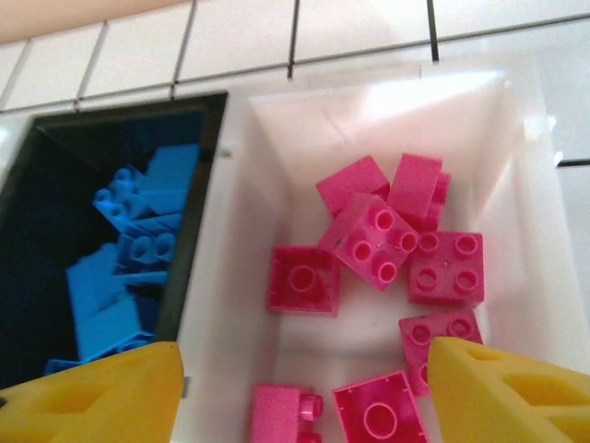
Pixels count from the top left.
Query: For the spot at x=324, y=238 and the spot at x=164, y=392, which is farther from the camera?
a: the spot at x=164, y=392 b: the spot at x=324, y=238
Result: b
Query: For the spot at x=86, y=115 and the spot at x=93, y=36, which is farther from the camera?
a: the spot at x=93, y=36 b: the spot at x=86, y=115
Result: a
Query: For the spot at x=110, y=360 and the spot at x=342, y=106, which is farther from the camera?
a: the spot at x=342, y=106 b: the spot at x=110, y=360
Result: a
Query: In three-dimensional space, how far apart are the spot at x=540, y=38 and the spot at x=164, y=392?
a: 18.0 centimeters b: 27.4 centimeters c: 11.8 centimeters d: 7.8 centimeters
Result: b
